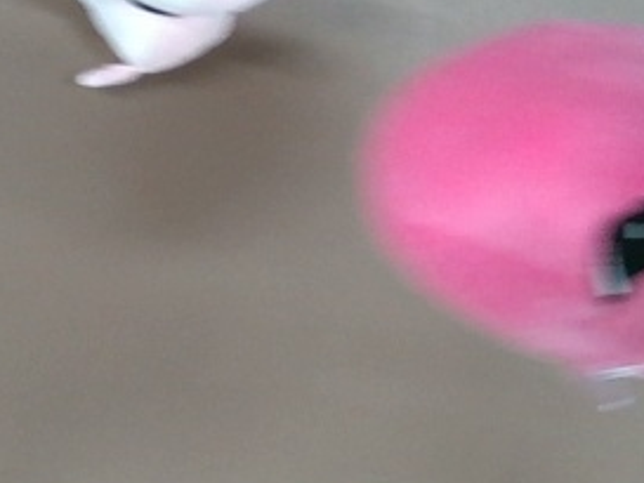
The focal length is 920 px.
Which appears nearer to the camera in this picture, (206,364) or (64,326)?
(64,326)

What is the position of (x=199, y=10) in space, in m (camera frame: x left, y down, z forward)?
(0.062, -0.116, 0.455)

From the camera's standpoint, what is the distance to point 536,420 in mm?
776

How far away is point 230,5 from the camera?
0.46 meters

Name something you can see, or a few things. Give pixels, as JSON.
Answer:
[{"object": "toy", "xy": [569, 184]}]

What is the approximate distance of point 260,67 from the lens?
612 mm

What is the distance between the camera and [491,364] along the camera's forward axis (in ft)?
2.44

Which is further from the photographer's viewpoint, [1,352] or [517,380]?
[517,380]

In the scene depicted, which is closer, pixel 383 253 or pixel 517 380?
pixel 383 253

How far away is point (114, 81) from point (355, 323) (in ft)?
0.85

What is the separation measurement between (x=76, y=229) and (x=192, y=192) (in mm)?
82

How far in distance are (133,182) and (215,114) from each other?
7.2cm

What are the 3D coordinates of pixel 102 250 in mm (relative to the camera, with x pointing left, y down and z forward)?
(150, 6, 612)

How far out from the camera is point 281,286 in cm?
66.4

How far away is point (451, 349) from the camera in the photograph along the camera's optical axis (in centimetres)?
72.8

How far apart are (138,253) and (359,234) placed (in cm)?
16.2

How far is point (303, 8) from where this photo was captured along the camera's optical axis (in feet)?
2.00

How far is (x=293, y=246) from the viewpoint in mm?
658
